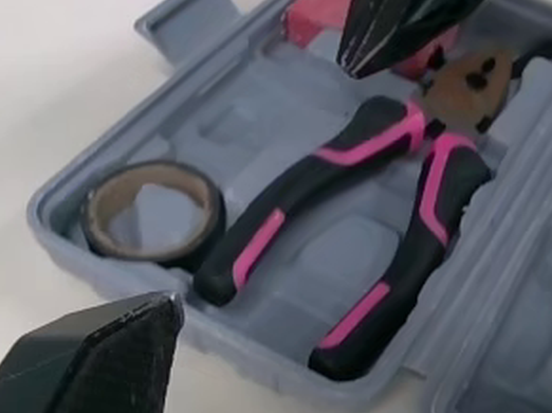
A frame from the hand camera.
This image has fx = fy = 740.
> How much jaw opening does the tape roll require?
44 mm
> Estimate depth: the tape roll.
239 mm
